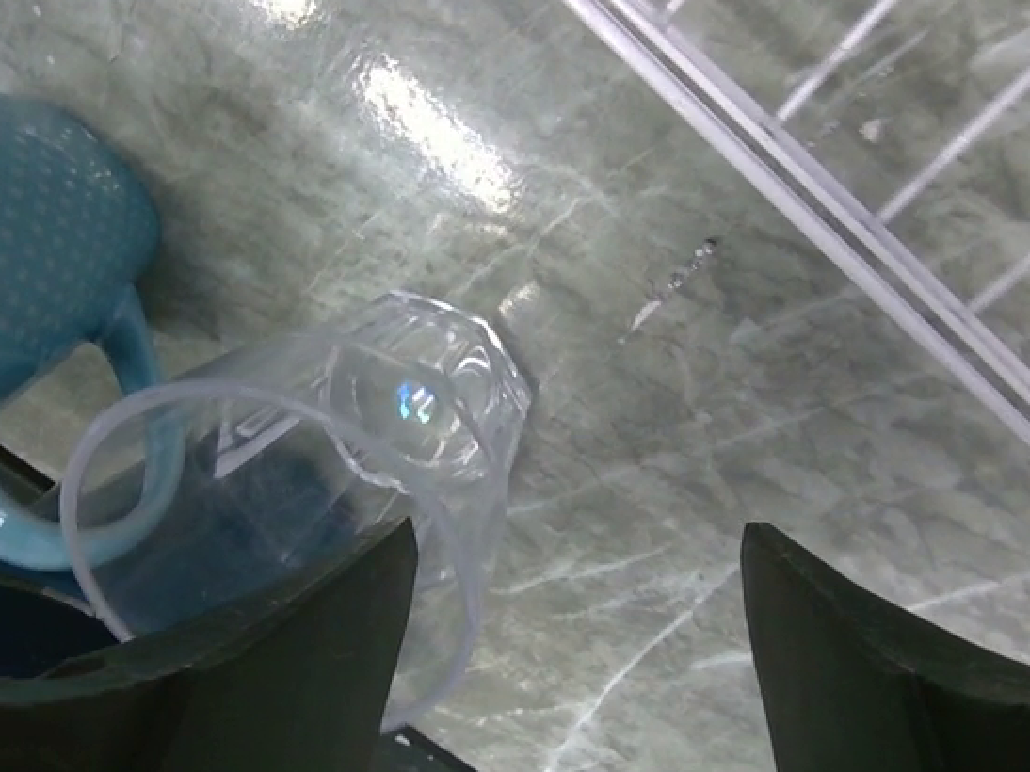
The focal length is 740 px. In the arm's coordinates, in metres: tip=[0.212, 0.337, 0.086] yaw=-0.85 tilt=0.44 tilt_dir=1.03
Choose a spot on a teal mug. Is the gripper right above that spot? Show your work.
Teal mug: pixel (59, 243)
Going straight down, the gripper lands at: (619, 400)
Error right in the picture ~ -0.120 m
Error up in the picture ~ 0.051 m
Picture right, in the arm's axes = (cos(yaw), sin(yaw)) = (cos(-0.85), sin(-0.85)) = (0.660, -0.751)
Picture up, in the arm's axes = (-sin(yaw), cos(yaw)) = (0.751, 0.660)
Move = error right * picture right + error up * picture up = -0.120 * (0.660, -0.751) + 0.051 * (0.751, 0.660) = (-0.041, 0.124) m
New position = tip + move = (0.212, 0.337) + (-0.041, 0.124) = (0.171, 0.461) m
Length of the move = sqrt((-0.041)**2 + 0.124**2) = 0.131 m
Lined up (within 0.02 m)? 0.131 >= 0.02, so no
